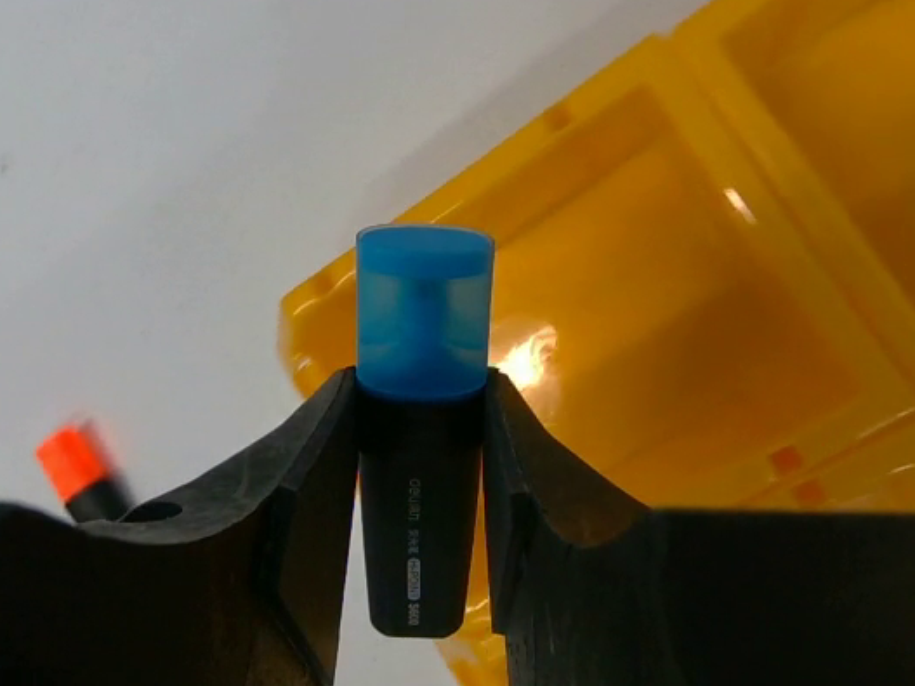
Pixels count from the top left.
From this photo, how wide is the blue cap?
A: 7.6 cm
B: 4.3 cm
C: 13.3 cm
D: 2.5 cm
D: 2.5 cm
